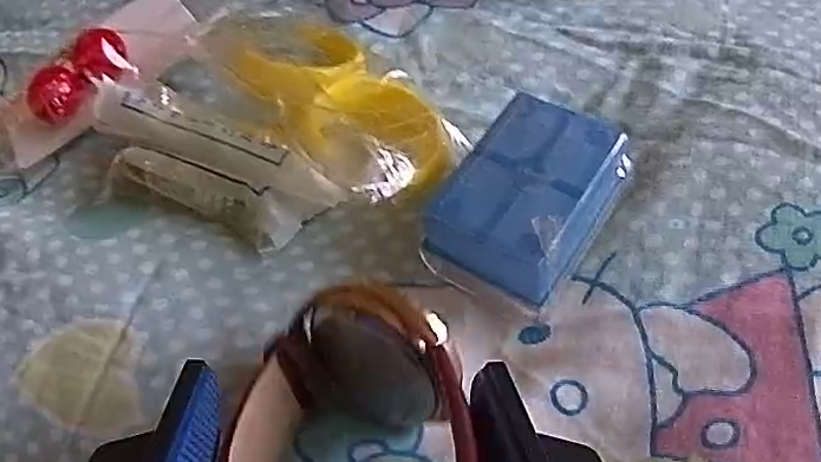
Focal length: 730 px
The depth of the brown-strapped watch is 13.4 cm.
Side to side, the width of the blue box is about 3.2 cm.
Measured from the camera, the blue box is 14.4 cm away.
